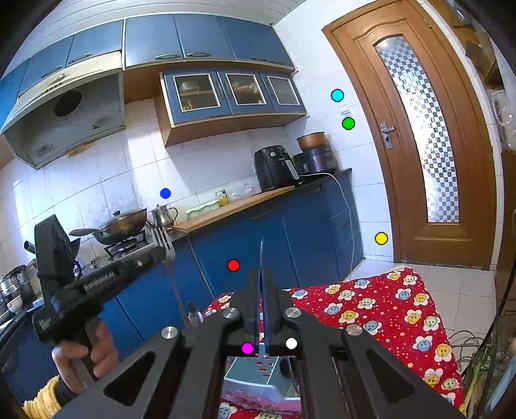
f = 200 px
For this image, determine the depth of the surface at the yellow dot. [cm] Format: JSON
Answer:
{"value_cm": 135.0}
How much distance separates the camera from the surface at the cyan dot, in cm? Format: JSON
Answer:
{"value_cm": 116.1}
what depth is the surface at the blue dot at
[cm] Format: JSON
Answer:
{"value_cm": 115.4}
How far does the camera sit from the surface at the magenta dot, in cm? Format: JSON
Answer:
{"value_cm": 6.8}
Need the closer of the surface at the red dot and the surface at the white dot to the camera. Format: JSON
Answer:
{"value": "surface at the white dot"}
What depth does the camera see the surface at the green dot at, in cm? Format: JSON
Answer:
{"value_cm": 120.9}
